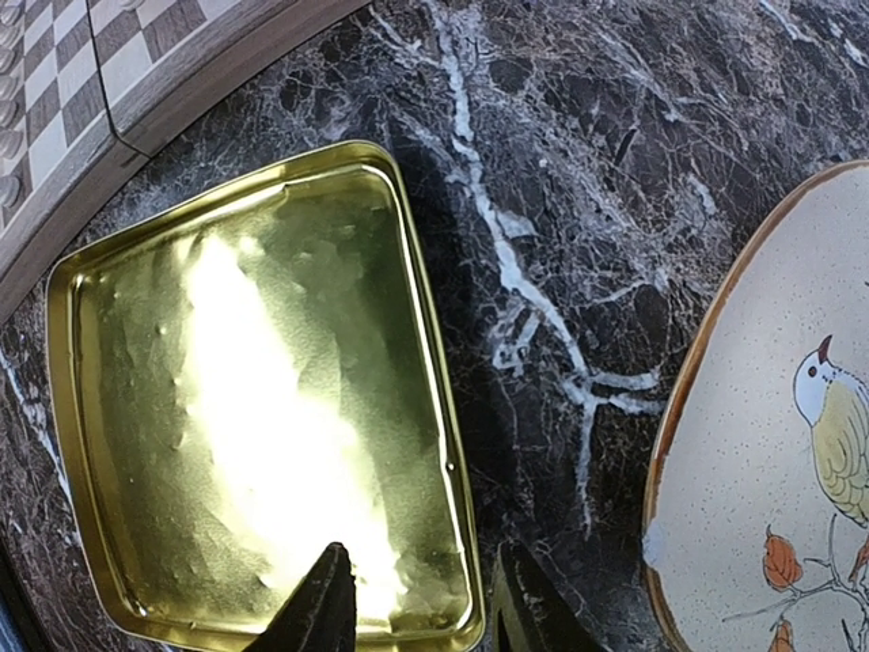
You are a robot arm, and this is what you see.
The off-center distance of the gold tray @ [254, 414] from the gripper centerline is 6.0 centimeters left.
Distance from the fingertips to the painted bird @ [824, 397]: 13.7 centimeters.
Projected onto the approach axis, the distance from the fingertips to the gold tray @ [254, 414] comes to 6.4 centimeters.
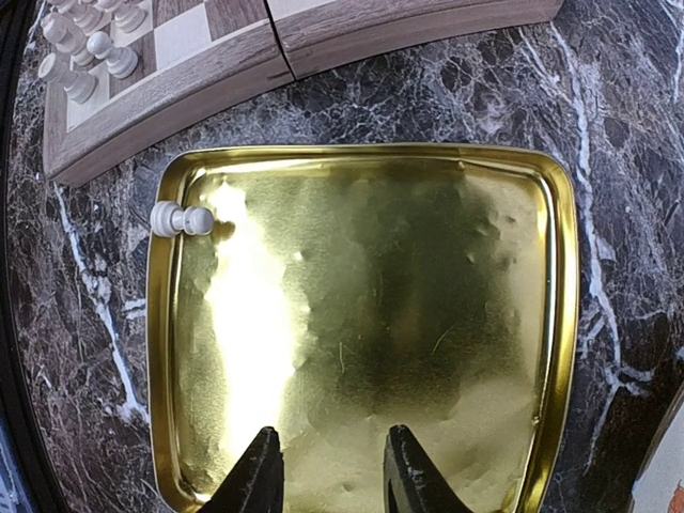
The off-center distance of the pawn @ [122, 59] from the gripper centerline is 10.1 centimeters left.
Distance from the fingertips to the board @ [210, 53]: 15.8 centimeters.
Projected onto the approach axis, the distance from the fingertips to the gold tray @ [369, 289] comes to 6.1 centimeters.
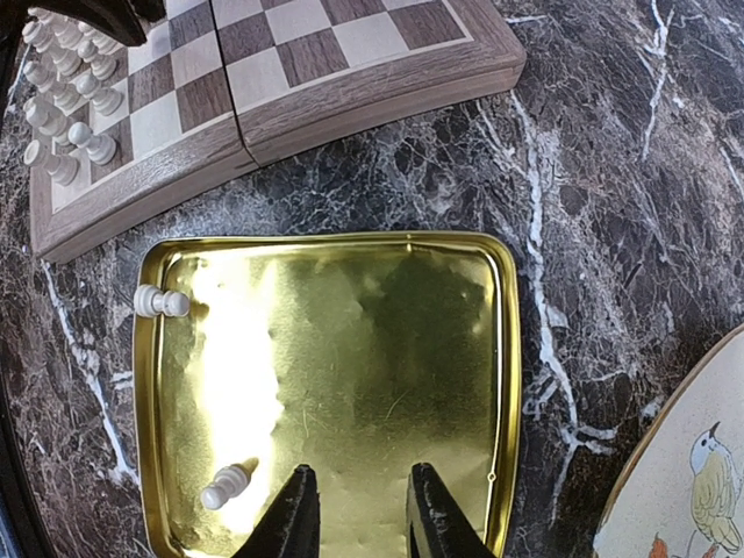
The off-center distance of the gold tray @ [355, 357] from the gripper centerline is 0.3 centimeters left.
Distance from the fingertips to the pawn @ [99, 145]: 19.4 centimeters.
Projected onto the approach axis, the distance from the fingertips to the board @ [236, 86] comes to 13.3 centimeters.
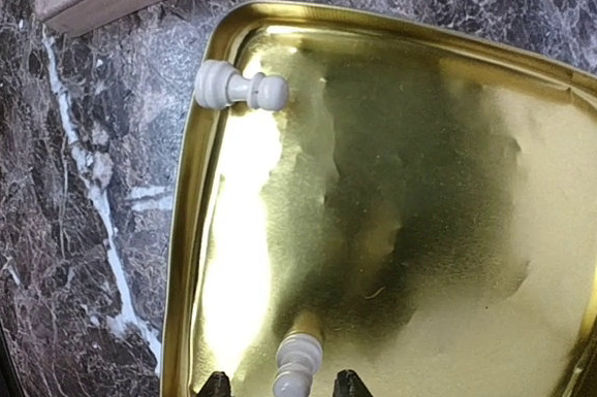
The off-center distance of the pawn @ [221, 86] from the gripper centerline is 1.9 centimeters left.
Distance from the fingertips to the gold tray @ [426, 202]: 7.2 centimeters.
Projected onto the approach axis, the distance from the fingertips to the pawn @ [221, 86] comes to 4.5 centimeters.
